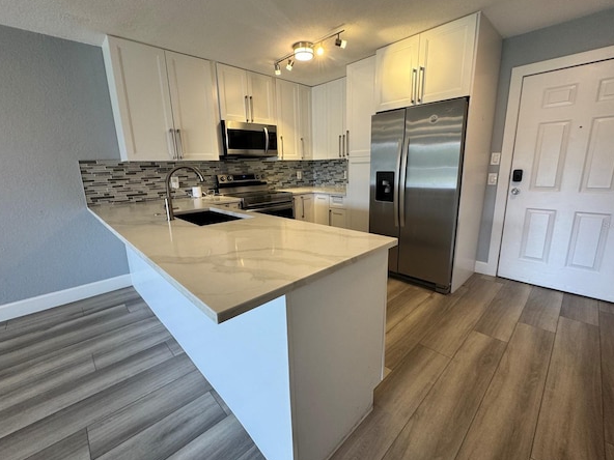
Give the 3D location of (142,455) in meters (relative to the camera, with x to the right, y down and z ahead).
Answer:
(-0.74, 1.02, 1.23)

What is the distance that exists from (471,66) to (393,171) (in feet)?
3.36

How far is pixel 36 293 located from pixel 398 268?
3.47 m

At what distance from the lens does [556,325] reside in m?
2.01

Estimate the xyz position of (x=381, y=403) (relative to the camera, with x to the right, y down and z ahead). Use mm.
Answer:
(399, 928, 1428)

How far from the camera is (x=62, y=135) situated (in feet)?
7.78

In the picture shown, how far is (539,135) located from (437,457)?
110 inches

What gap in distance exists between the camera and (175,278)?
86cm

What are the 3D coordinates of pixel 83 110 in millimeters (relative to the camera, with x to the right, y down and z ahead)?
(-2057, -1108, 2435)

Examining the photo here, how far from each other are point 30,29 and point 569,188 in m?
4.76

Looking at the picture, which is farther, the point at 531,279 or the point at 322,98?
the point at 322,98

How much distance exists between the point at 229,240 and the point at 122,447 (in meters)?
1.08

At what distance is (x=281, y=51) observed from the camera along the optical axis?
262cm

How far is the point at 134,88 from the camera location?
2.42 m

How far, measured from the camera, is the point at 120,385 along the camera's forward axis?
5.31ft

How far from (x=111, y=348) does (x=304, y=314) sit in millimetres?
1811

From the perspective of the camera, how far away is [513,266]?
2747 mm

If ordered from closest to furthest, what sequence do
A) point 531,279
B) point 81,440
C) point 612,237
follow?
point 81,440, point 612,237, point 531,279

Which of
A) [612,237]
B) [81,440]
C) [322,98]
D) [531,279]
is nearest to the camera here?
[81,440]

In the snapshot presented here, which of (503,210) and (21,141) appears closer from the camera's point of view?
(21,141)

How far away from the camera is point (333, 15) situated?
6.49ft

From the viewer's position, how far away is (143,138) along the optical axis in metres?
2.54

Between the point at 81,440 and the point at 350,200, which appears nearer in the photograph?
the point at 81,440
